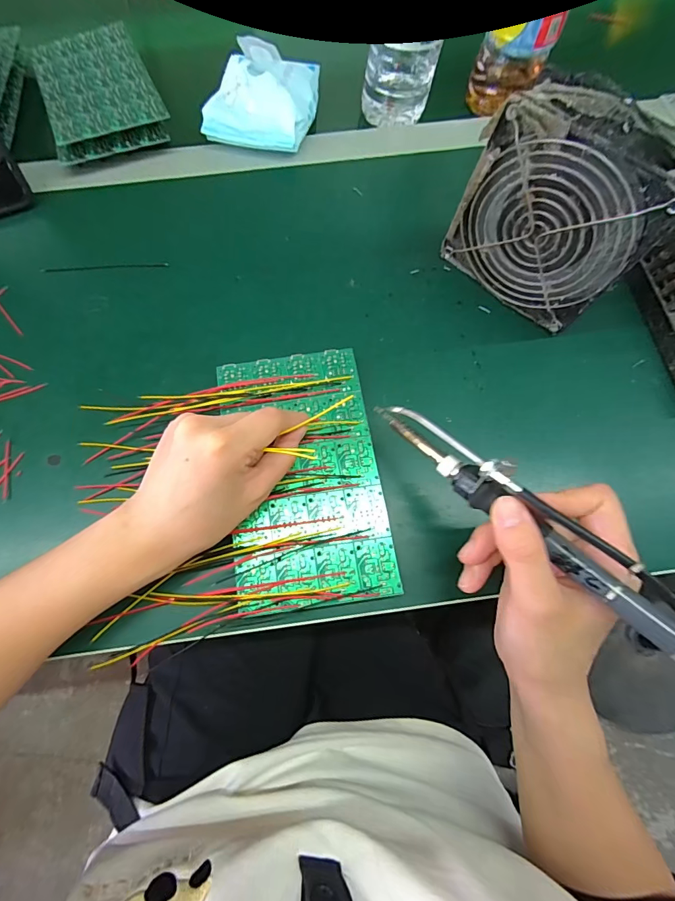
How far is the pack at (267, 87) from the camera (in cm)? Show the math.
Endpoints: (269, 42), (222, 144)
Physical size ≈ 10.5 cm
Size in pixels = √((269 − 222)² + (144 − 42)²) = 112 px
Focal length ≈ 400 px
Depth = focal length × physical size / size in pixels = 400 × 10.5 / 112 = 37.5 cm
